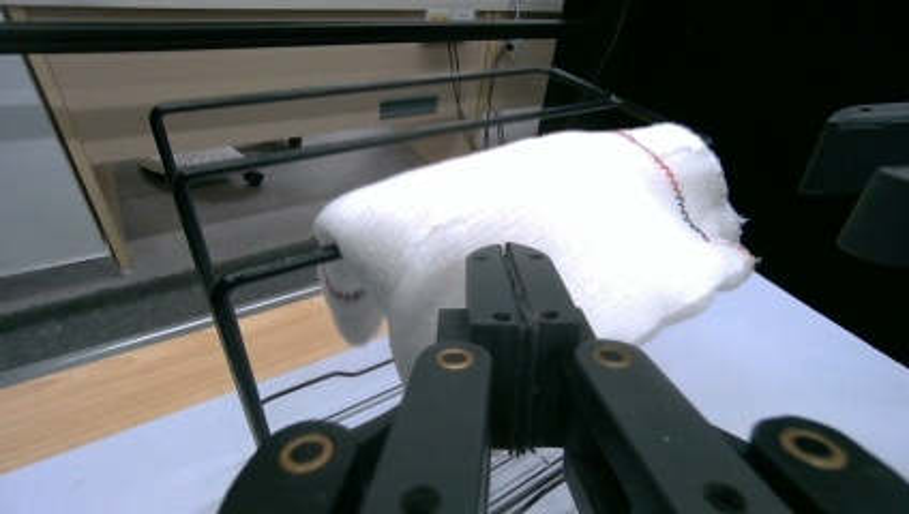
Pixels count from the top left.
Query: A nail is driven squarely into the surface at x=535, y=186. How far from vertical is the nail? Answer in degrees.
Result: 22
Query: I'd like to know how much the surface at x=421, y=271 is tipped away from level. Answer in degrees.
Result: 54
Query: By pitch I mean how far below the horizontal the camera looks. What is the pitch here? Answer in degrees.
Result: 36
